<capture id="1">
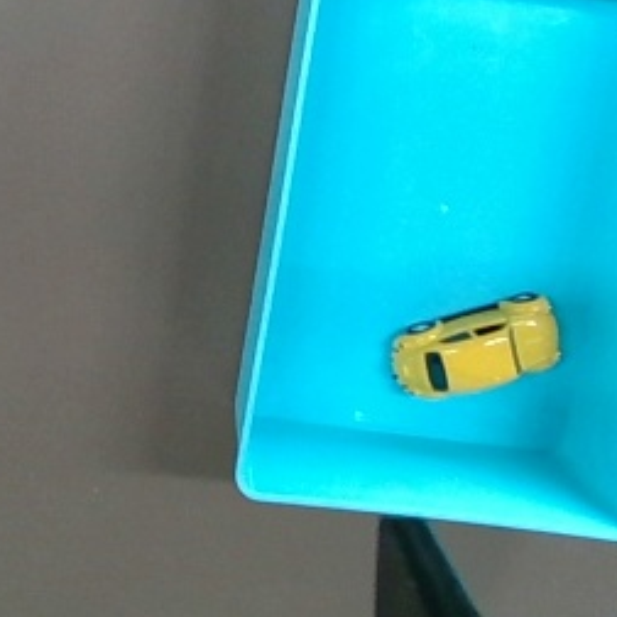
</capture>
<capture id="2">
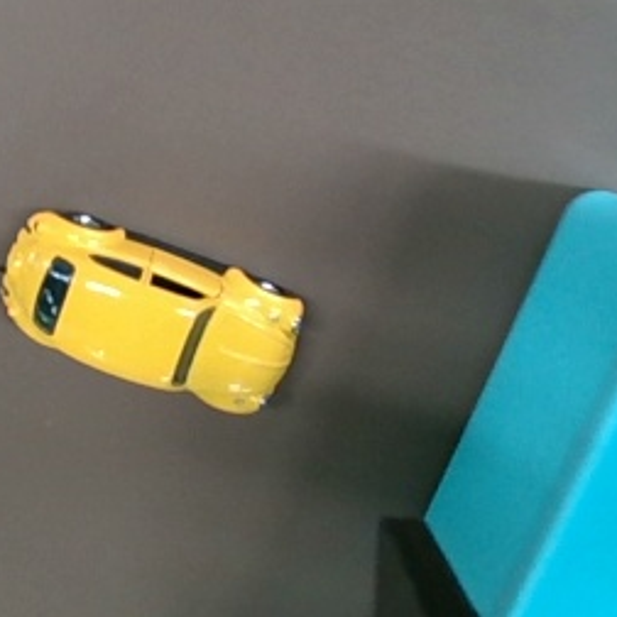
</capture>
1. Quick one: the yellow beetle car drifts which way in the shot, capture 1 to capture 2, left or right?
left
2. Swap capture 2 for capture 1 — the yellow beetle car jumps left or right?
right
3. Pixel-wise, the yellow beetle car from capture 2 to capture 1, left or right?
right
